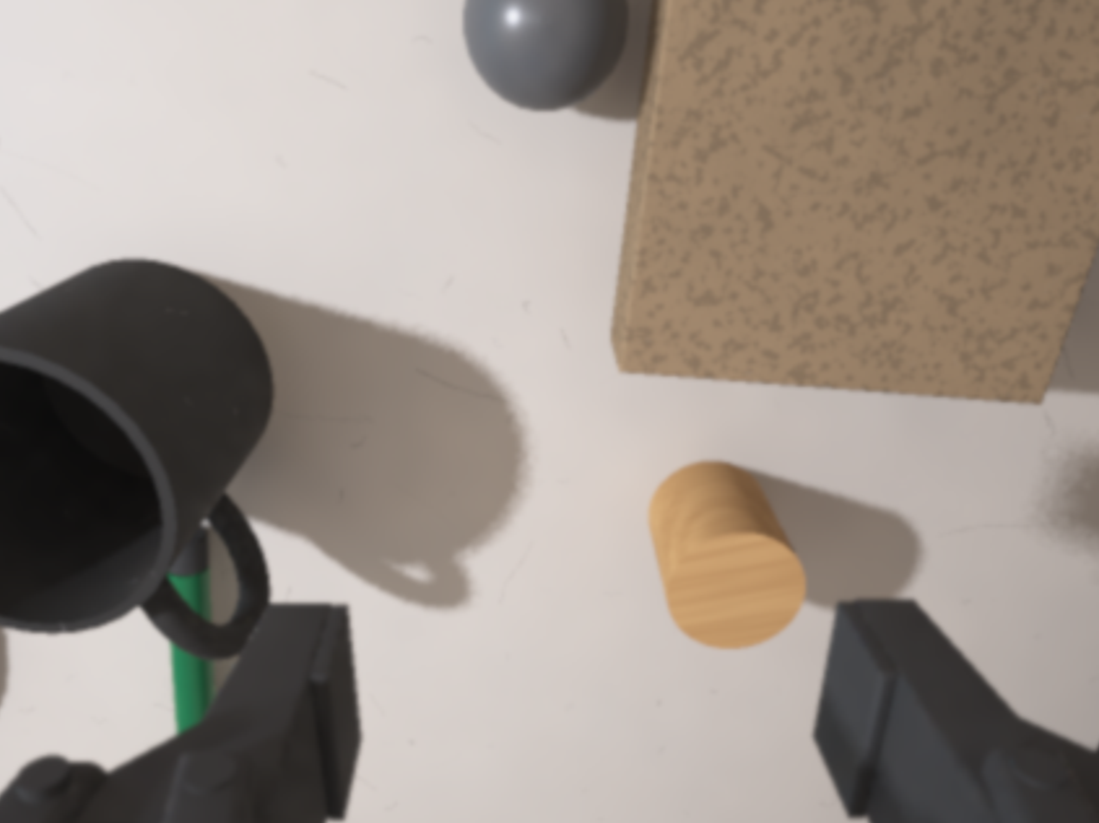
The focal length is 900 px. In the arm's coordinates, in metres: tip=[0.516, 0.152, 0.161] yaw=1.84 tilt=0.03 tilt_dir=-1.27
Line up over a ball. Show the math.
Ball: pixel (546, 19)
Spot straight below the gripper: (559, 316)
Gap right in the picture ≈ -0.005 m
Gap up in the picture ≈ 0.078 m
Picture right, in the arm's axes = (cos(yaw), sin(yaw)) = (cos(1.84), sin(1.84)) = (-0.266, 0.964)
Picture up, in the arm's axes = (-sin(yaw), cos(yaw)) = (-0.964, -0.266)
Move = gap right · picture right + gap up · picture up = -0.005 · (-0.266, 0.964) + 0.078 · (-0.964, -0.266) = (-0.074, -0.026) m
New position = tip + move = (0.516, 0.152) + (-0.074, -0.026) = (0.442, 0.126) m
Distance to move = √((-0.074)² + (-0.026)²) = 0.078 m
Lined up before the move (within 0.02 m)? 0.078 ≥ 0.02, so no
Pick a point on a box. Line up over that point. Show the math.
Box: pixel (889, 107)
Spot straight below the gripper: (559, 316)
Gap right in the picture ≈ 0.074 m
Gap up in the picture ≈ 0.059 m
Picture right, in the arm's axes = (cos(yaw), sin(yaw)) = (cos(1.84), sin(1.84)) = (-0.266, 0.964)
Picture up, in the arm's axes = (-sin(yaw), cos(yaw)) = (-0.964, -0.266)
Move = gap right · picture right + gap up · picture up = 0.074 · (-0.266, 0.964) + 0.059 · (-0.964, -0.266) = (-0.077, 0.056) m
New position = tip + move = (0.516, 0.152) + (-0.077, 0.056) = (0.439, 0.208) m
Distance to move = √((-0.077)² + 0.056²) = 0.095 m
Lined up before the move (within 0.02 m)? 0.095 ≥ 0.02, so no
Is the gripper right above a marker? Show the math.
Marker: pixel (185, 668)
Spot straight below the gripper: (559, 316)
Gap right in the picture ≈ -0.128 m
Gap up in the picture ≈ -0.120 m
Picture right, in the arm's axes = (cos(yaw), sin(yaw)) = (cos(1.84), sin(1.84)) = (-0.266, 0.964)
Picture up, in the arm's axes = (-sin(yaw), cos(yaw)) = (-0.964, -0.266)
Move = gap right · picture right + gap up · picture up = -0.128 · (-0.266, 0.964) + (-0.120) · (-0.964, -0.266) = (0.150, -0.091) m
New position = tip + move = (0.516, 0.152) + (0.150, -0.091) = (0.666, 0.061) m
Distance to move = √(0.150² + (-0.091)²) = 0.175 m
Lined up (within 0.02 m)? 0.175 ≥ 0.02, so no
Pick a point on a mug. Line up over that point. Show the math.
Mug: pixel (58, 473)
Spot straight below the gripper: (559, 316)
Gap right in the picture ≈ -0.150 m
Gap up in the picture ≈ -0.041 m
Picture right, in the arm's axes = (cos(yaw), sin(yaw)) = (cos(1.84), sin(1.84)) = (-0.266, 0.964)
Picture up, in the arm's axes = (-sin(yaw), cos(yaw)) = (-0.964, -0.266)
Move = gap right · picture right + gap up · picture up = -0.150 · (-0.266, 0.964) + (-0.041) · (-0.964, -0.266) = (0.079, -0.134) m
New position = tip + move = (0.516, 0.152) + (0.079, -0.134) = (0.595, 0.018) m
Distance to move = √(0.079² + (-0.134)²) = 0.156 m
Lined up before the move (within 0.02 m)? 0.156 ≥ 0.02, so no
